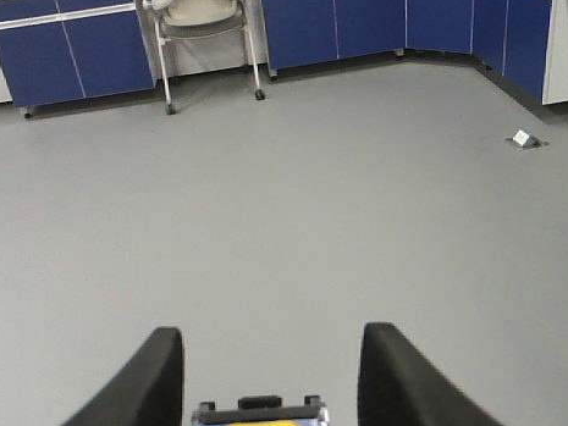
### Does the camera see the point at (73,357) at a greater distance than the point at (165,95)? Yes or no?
No.

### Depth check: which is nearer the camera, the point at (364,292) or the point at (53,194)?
The point at (364,292).

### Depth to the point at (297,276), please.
About 1.84 m.

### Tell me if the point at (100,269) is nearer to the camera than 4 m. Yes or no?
Yes.

